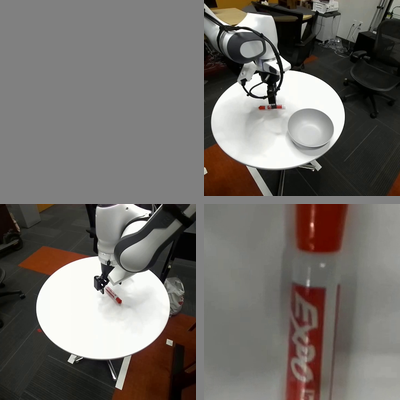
camera range to the red marker @ (310, 353) (inches): 7.3
measured depth of the cap @ (321, 219) (inches): 6.8
the spot at (331, 267) observed depth (inches): 7.1
the cap @ (321, 219) to the red marker @ (310, 353) dist (inches): 1.9
